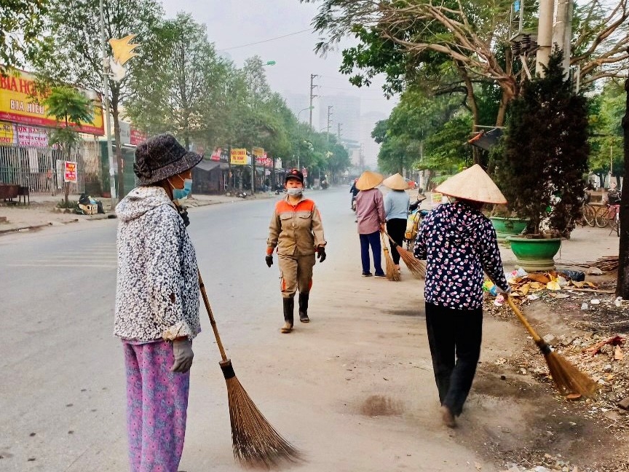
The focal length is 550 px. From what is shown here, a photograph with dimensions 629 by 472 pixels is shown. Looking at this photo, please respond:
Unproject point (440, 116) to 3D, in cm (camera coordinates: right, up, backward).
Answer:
(800, 758, -3465)

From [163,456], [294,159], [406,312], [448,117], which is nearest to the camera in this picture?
[163,456]

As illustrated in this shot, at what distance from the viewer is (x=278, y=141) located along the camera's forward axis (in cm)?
4608

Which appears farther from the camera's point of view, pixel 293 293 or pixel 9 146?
pixel 9 146

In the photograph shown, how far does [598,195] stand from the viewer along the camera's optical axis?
765 inches

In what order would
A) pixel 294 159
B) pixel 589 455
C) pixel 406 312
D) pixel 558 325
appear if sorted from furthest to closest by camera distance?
pixel 294 159, pixel 406 312, pixel 558 325, pixel 589 455

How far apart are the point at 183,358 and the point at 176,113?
110ft

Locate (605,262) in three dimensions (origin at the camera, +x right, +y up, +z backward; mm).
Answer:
(4302, -393, -8060)

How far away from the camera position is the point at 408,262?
28.1ft

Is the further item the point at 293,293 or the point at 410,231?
the point at 410,231

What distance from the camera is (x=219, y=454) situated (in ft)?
10.1

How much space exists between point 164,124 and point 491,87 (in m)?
20.3

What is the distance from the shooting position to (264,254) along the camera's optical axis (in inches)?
429

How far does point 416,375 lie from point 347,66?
14008mm

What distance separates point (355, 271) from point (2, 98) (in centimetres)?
1872

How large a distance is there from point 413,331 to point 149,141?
3806 millimetres

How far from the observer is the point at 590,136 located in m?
7.63

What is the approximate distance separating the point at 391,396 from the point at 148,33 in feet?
76.5

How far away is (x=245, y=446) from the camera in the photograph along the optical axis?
2.97 meters

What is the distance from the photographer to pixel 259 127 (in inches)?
1714

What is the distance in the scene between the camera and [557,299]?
621 centimetres

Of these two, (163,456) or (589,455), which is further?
(589,455)

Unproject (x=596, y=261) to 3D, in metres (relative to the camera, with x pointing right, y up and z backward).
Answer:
(4.28, -0.39, -8.26)
